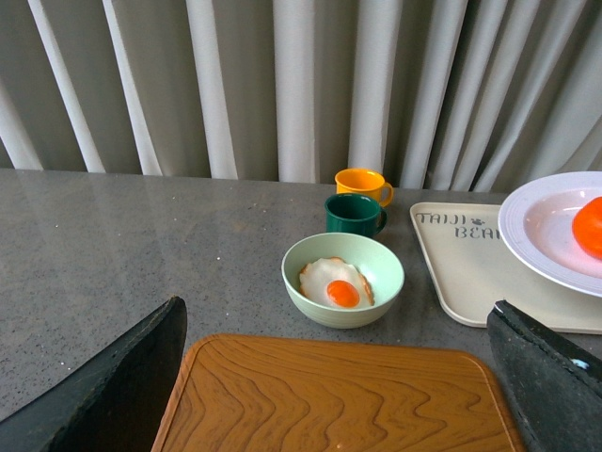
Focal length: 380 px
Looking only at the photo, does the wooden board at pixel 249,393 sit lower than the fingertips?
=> Yes.
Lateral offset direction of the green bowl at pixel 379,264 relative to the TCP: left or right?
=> For the green bowl at pixel 379,264, it's right.
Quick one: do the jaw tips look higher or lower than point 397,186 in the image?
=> The jaw tips are lower in the image.
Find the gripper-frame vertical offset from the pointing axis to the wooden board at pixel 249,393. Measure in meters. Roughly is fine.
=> Move 0.21 meters down.
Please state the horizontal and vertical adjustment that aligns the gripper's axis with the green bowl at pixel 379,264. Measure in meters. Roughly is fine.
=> You'd move 0.08 meters right and 0.18 meters down.
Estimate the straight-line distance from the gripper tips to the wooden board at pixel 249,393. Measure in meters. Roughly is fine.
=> It measures 0.26 meters.
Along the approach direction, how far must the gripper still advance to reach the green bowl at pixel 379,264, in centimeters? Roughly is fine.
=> Approx. 28 centimeters.
